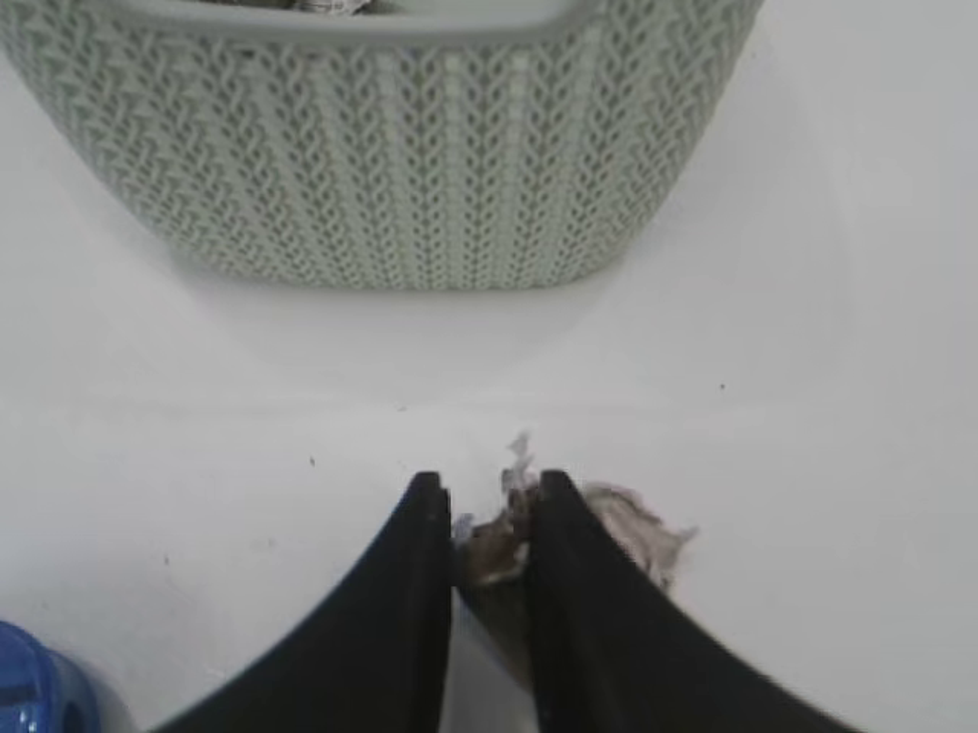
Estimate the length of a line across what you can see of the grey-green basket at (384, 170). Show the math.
Actual span ≈ 12.2 cm
Edges: (72, 145), (696, 145)
Apparent span = 696 − 72 = 624 px
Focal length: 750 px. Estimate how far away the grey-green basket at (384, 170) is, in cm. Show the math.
Distance = focal length × actual span ÷ apparent span = 750 × 12.2 ÷ 624 = 14.7 cm
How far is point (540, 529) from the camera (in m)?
0.099
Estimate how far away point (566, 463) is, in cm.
15.4
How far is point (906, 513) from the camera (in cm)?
14.8
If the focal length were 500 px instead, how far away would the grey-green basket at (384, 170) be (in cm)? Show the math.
Distance = focal length × actual span ÷ apparent span = 500 × 12.2 ÷ 624 = 9.8 cm
